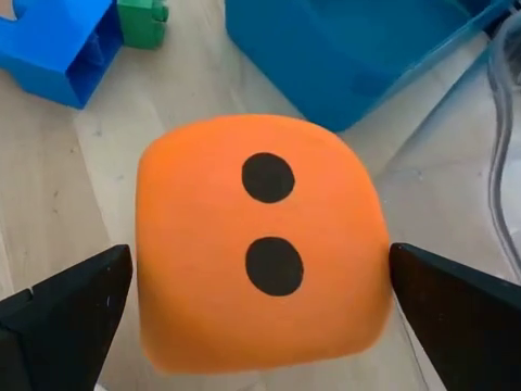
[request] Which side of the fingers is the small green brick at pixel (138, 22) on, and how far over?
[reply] 6 cm left to line up with the small green brick at pixel (138, 22).
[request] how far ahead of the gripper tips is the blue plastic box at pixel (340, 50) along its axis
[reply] 7 cm ahead.
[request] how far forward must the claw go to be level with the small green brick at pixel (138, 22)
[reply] 13 cm along the approach axis.
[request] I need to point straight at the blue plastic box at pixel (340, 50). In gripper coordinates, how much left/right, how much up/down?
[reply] To line the gripper up with the blue plastic box at pixel (340, 50) in its own frame, it should move 4 cm right and 6 cm up.
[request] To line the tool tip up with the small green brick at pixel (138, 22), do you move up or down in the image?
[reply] Should be up.
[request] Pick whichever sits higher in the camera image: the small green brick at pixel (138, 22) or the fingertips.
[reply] In the camera image, the small green brick at pixel (138, 22) appears higher than the fingertips.
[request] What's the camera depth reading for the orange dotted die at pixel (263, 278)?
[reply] About 10 cm.
